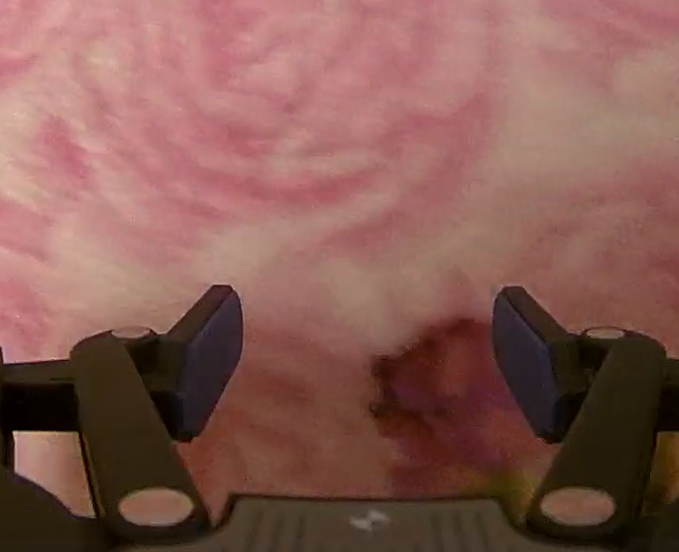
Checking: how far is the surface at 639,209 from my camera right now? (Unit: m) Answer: The camera is 0.204 m from the surface at 639,209.
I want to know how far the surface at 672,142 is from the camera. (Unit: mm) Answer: Roughly 205 mm from the viewpoint.
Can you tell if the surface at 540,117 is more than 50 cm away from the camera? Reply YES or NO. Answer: NO.
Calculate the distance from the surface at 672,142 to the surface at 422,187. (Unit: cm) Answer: Roughly 8.1 cm.
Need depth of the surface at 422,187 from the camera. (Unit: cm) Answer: Approximately 20.4 cm.
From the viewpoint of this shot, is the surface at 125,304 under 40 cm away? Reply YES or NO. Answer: YES.
